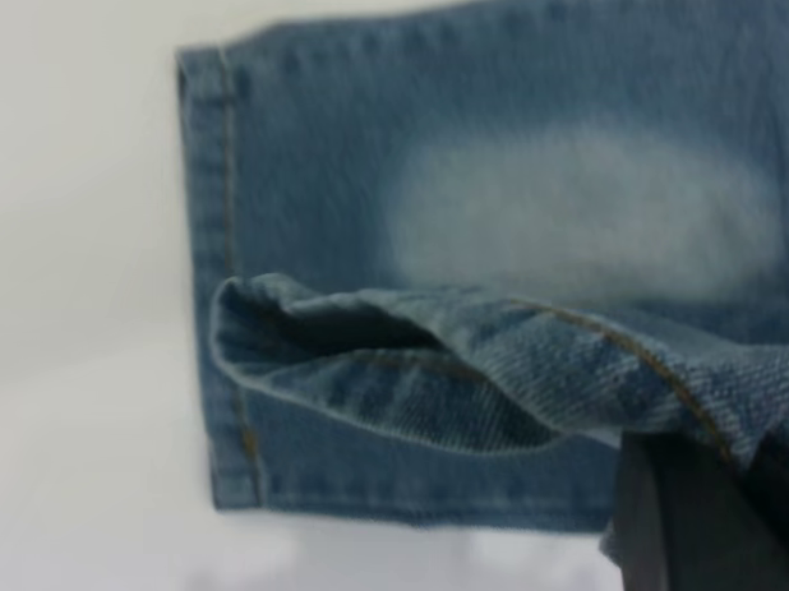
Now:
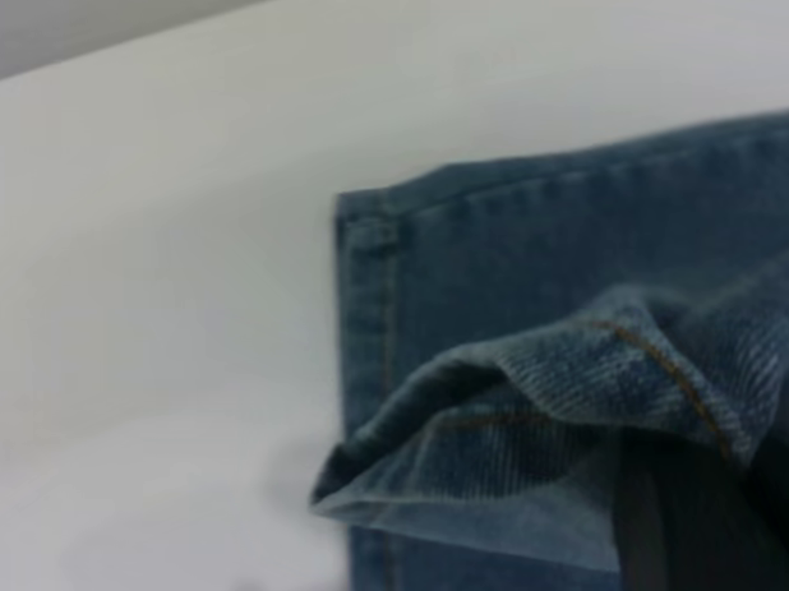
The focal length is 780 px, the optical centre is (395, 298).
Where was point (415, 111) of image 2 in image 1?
out of view
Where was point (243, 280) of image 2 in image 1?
[90, 126]
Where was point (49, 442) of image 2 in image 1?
out of view
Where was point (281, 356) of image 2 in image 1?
[127, 194]
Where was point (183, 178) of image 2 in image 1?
[31, 33]
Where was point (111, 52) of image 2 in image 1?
out of view
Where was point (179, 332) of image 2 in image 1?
[30, 172]
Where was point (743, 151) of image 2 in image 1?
[539, 16]
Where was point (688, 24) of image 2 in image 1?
out of view
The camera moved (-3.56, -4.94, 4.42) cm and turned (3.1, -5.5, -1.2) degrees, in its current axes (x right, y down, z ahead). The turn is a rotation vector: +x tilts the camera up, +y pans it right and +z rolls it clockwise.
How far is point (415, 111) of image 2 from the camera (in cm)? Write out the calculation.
Match in image 1: out of view, so can't triangulate
Estimated depth ≈ 32.3 cm
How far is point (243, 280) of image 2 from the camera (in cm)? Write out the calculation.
Match in image 1: (90, 126)
Lens distortion: small
With the camera's turn undone = (90, 126) rotated by (-3.1, 5.5, 1.2) degrees = (179, 169)
Parallax in y = 169 − 280 = -111 px
Pixels from centre = 169 − 298 = -129 px
Depth = (focal length × move down − pixels from centre × move ahead) ÷ parallax = (780 × (-4.94) − (-129) × 4.42) ÷ (-111) = (-3853.2 − (-570.18)) ÷ (-111) = -3283.02 ÷ (-111) = 29.6 cm
